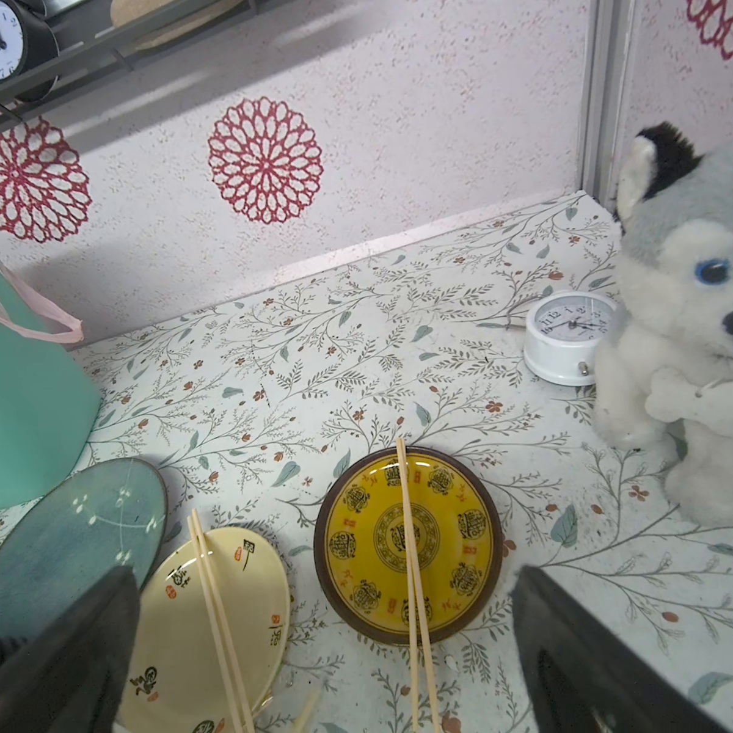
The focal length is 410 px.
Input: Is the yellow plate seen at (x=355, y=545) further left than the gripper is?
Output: no
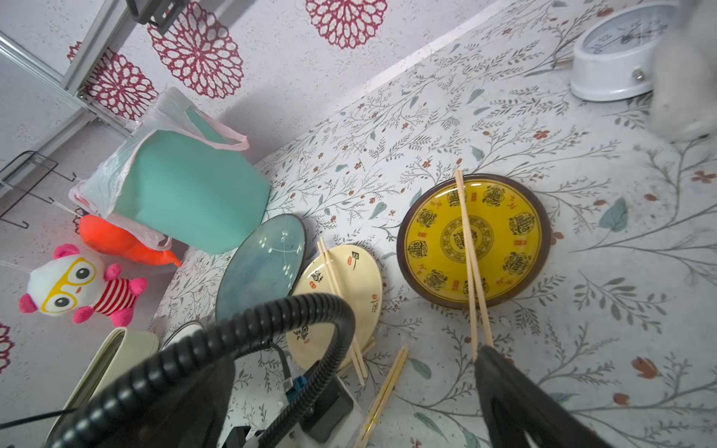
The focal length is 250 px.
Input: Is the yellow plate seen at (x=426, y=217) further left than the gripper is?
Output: no
